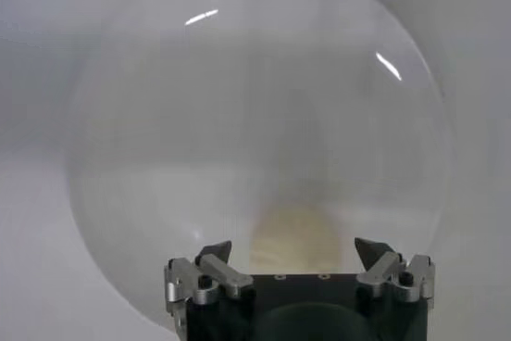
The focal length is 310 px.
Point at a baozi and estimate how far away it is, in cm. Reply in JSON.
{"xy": [295, 239], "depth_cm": 27.0}
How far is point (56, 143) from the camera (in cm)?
24.0
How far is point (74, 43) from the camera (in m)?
0.236
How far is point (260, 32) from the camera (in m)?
0.248
